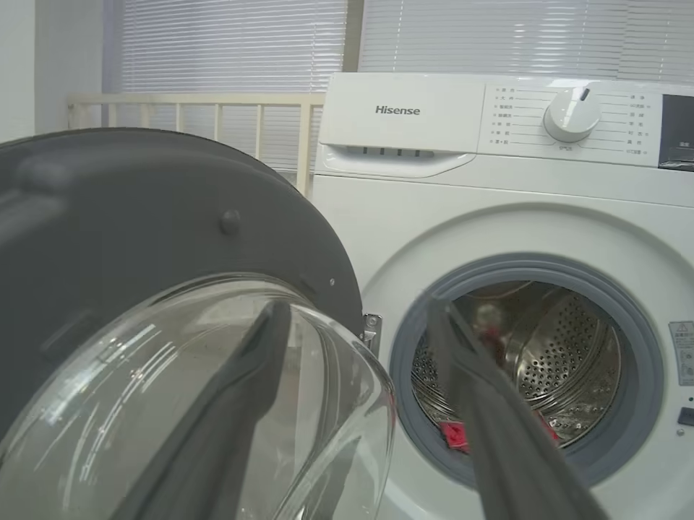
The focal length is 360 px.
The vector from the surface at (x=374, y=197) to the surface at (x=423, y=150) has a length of 8.3 cm.
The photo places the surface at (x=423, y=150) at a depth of 42.7 cm.
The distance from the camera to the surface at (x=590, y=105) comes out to 36.1 cm.
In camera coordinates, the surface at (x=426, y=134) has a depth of 42.4 cm.
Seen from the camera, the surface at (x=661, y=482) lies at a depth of 40.9 cm.
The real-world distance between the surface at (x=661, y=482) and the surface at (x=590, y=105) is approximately 46.6 cm.
